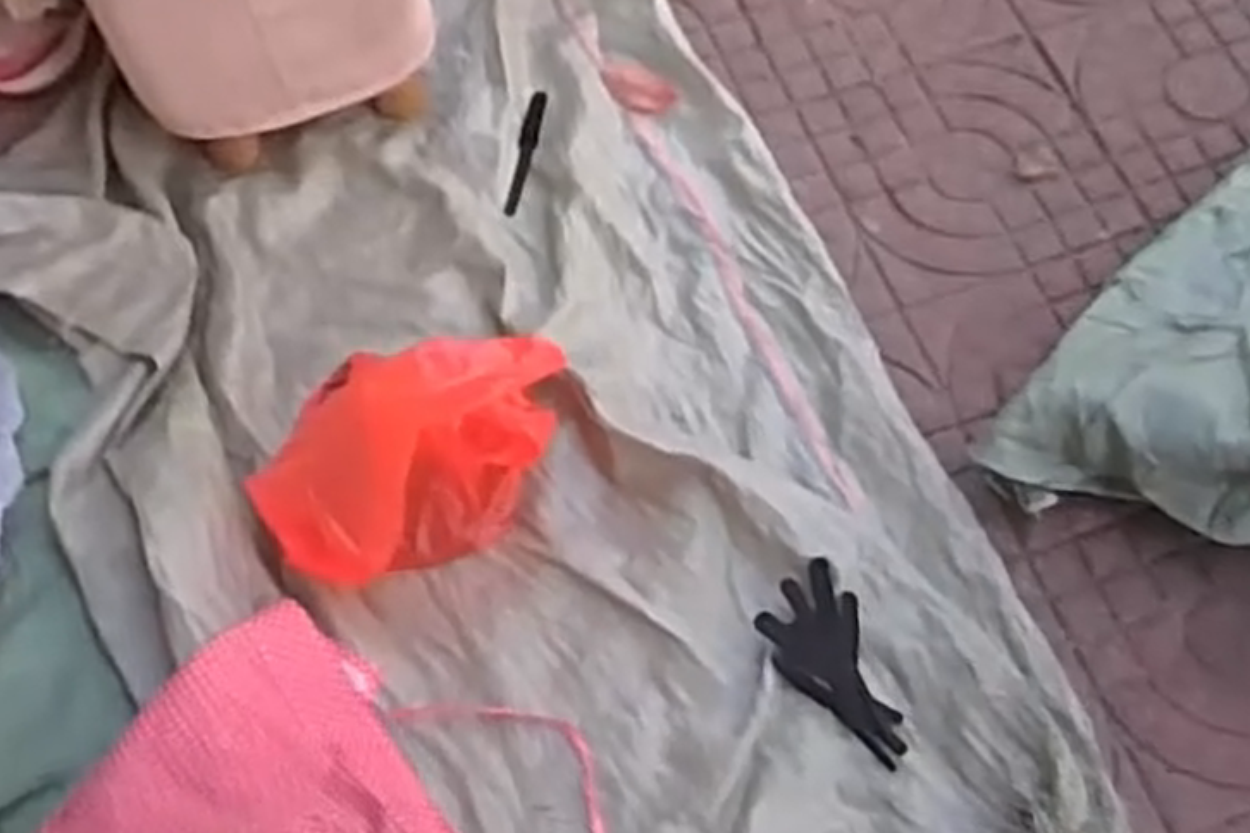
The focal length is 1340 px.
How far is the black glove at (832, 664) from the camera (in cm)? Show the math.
Edge pixels: (807, 575), (896, 768)
Actual size ≈ 15.8 cm
Size in pixels = √((896 - 807)² + (768 - 575)²) = 213 px
Distance = focal length × actual size / size in pixels = 1340 × 15.8 / 213 = 99.4 cm
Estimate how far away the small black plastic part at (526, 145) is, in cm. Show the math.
Edge pixels: (540, 90), (511, 216)
Actual size ≈ 11.6 cm
Size in pixels = √((540 - 511)² + (216 - 90)²) = 129 px
Distance = focal length × actual size / size in pixels = 1340 × 11.6 / 129 = 120.5 cm
